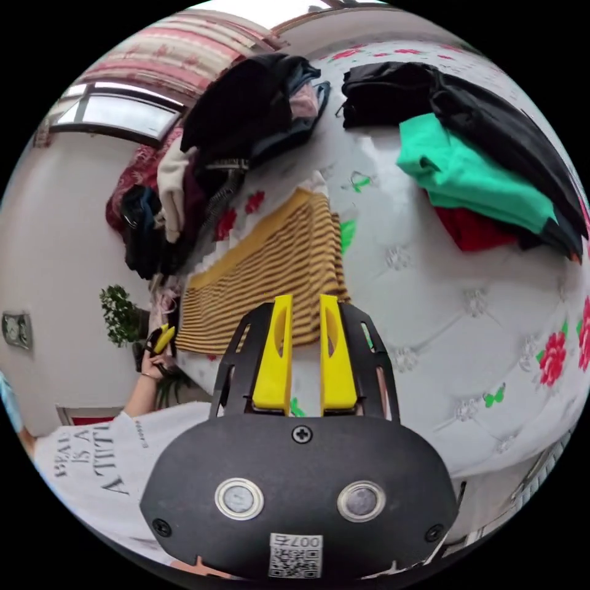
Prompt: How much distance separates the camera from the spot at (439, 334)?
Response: 0.138 metres

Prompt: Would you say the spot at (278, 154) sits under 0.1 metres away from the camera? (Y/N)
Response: N

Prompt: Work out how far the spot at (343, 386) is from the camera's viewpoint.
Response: 0.063 metres

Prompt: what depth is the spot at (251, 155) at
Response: 0.265 metres

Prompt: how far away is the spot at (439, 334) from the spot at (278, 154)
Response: 0.482 metres

